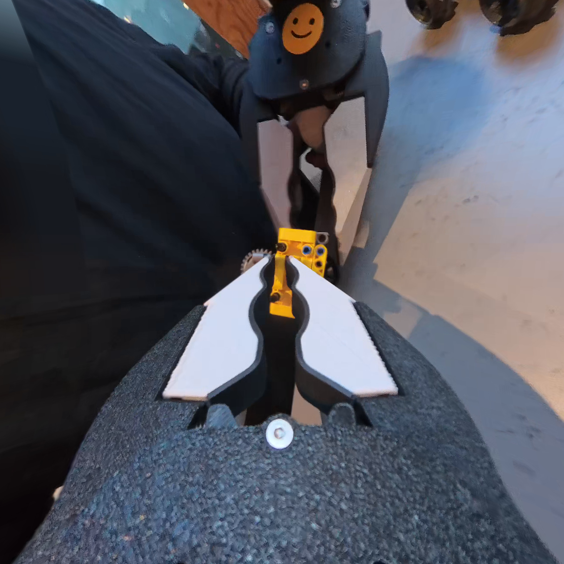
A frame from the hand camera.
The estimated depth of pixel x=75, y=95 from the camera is 179 mm.
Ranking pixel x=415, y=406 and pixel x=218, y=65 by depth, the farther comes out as pixel x=218, y=65.
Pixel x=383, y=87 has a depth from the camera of 136 mm.
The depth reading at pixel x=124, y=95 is 198 mm.
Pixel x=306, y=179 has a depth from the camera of 282 mm.
